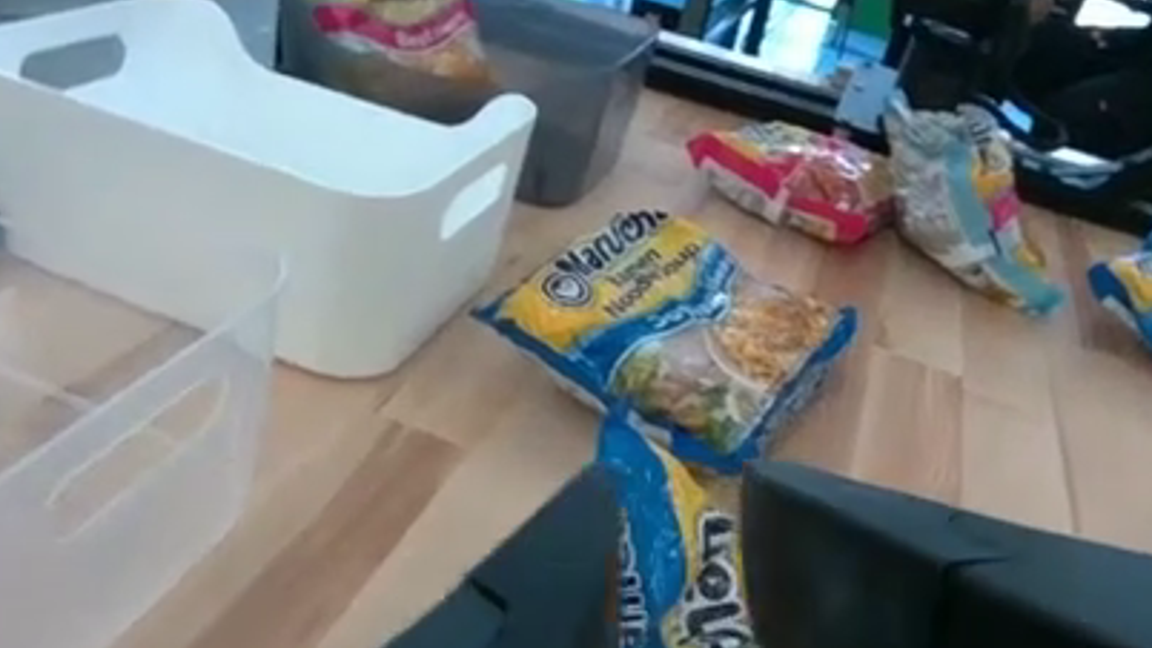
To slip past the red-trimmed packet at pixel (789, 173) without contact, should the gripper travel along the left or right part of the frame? left
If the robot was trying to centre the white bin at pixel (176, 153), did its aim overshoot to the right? yes
